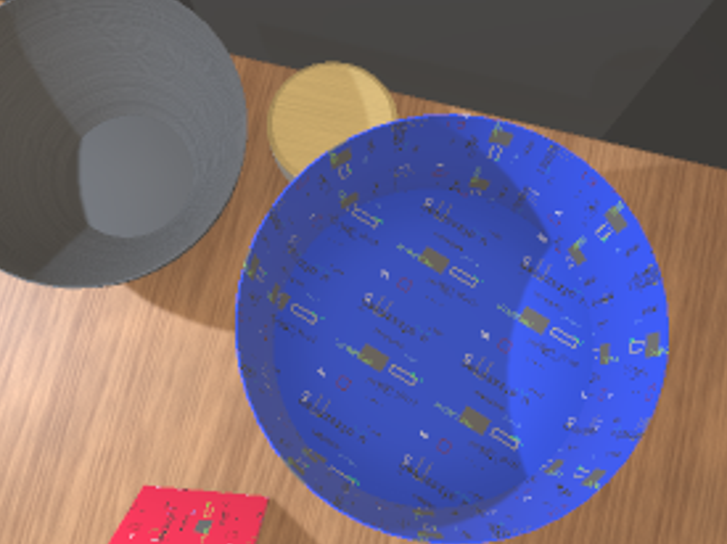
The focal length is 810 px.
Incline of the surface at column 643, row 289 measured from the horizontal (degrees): 88°
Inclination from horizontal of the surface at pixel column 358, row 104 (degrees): 0°
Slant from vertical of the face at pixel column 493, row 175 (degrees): 2°
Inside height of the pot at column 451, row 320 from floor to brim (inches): 4.6 in
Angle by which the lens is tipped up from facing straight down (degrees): 11°
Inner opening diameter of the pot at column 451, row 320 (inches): 8.5 in
